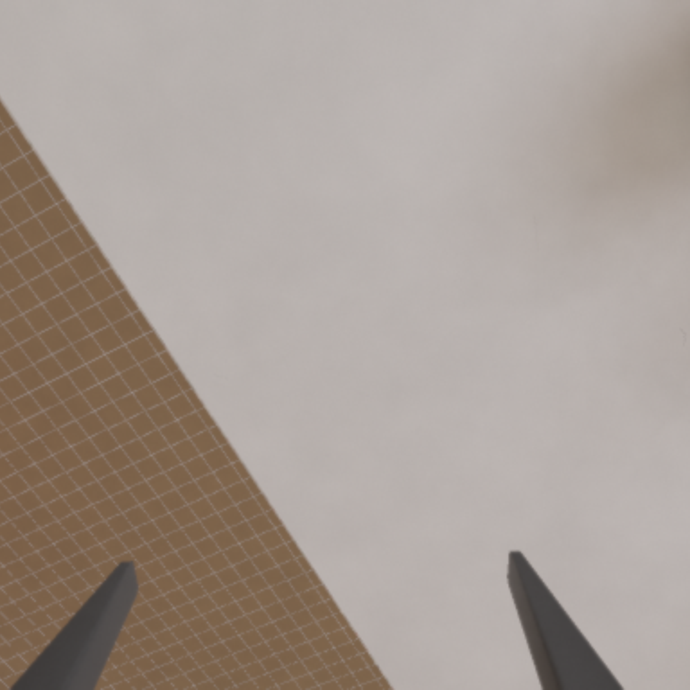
Your fingertips get to the point at (227, 24) if you move the hand 1.4 inches left, 5.0 inches up and 5.0 inches forward.
To face the point at (635, 599) head-on, the hand should translate 5.8 inches right and 5.2 inches down.
With respect to the gripper tips, the lateral displacement of the point at (423, 521) is 1.5 inches right.
The range from the camera to the point at (423, 521) is 11.2 inches.
